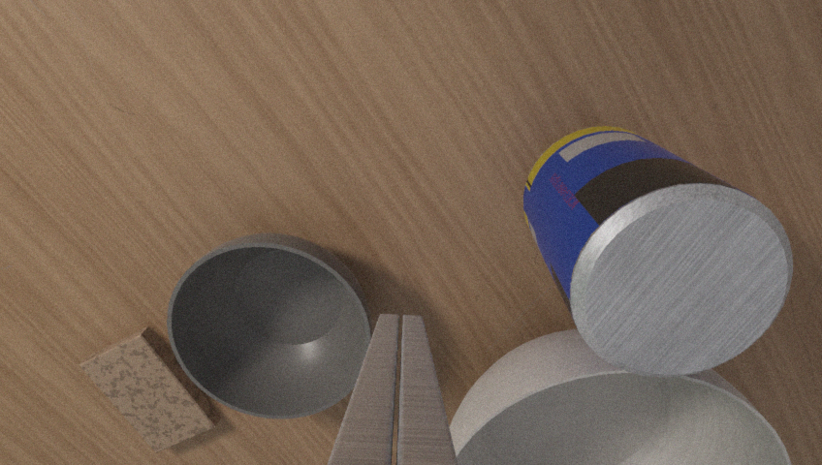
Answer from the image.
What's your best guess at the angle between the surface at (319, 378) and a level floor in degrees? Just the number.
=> 65
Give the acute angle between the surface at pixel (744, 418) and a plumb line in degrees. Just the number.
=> 12
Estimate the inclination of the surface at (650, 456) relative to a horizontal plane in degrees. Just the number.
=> 50
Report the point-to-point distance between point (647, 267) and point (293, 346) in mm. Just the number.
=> 212
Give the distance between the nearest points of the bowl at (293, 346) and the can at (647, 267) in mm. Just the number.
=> 89
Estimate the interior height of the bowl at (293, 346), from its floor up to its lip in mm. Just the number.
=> 40
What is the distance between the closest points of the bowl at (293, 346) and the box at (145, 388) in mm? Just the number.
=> 39
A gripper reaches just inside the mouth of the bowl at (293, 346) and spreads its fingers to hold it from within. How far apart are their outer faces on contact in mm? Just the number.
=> 98
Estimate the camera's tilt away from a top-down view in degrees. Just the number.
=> 21
